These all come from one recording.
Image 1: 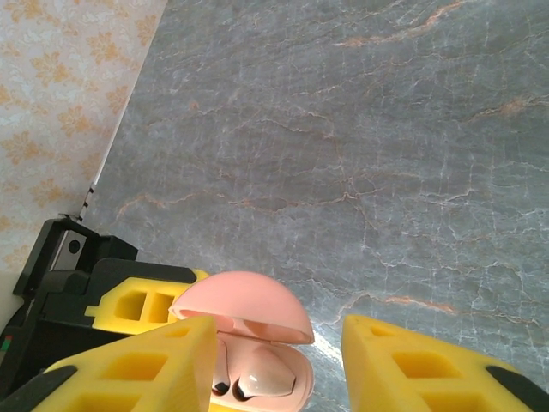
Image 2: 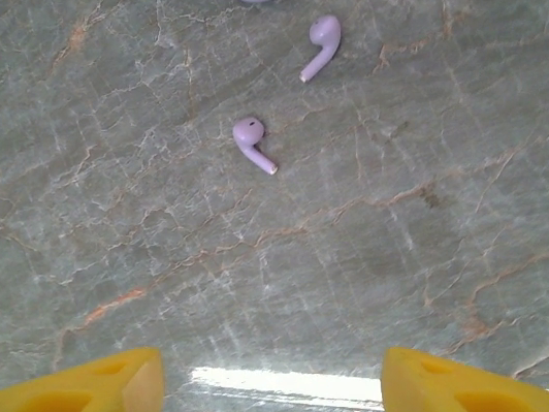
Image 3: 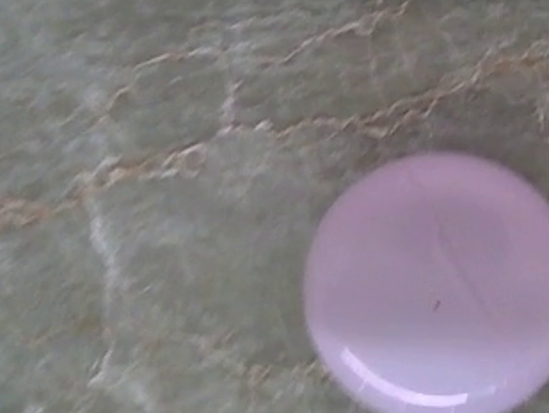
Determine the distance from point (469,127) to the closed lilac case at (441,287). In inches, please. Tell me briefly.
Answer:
1.3 inches or so.
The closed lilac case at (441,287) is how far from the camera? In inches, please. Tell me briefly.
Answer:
4.5 inches or so.
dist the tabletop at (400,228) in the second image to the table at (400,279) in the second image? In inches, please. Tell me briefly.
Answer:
Just about 1.0 inches.
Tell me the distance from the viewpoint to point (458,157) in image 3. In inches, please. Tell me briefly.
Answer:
4.6 inches from the camera.
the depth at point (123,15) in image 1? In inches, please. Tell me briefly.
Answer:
23.4 inches.
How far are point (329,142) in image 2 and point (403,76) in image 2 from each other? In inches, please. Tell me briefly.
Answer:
1.9 inches
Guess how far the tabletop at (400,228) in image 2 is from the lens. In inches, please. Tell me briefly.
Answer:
Close to 7.8 inches.
